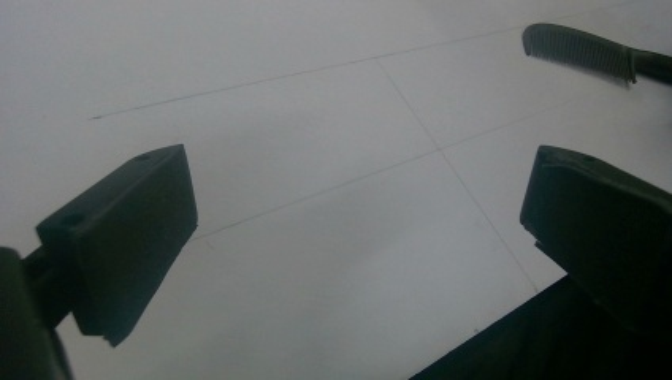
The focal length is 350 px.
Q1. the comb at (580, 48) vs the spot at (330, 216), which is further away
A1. The comb at (580, 48).

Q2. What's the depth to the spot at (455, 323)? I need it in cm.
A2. About 18.4 cm.

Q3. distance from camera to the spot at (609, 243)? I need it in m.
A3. About 0.071 m.

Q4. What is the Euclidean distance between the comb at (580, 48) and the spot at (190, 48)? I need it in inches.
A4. About 14.1 in.

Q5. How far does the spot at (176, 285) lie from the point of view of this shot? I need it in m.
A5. About 0.165 m.

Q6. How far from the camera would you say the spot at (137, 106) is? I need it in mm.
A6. About 207 mm.

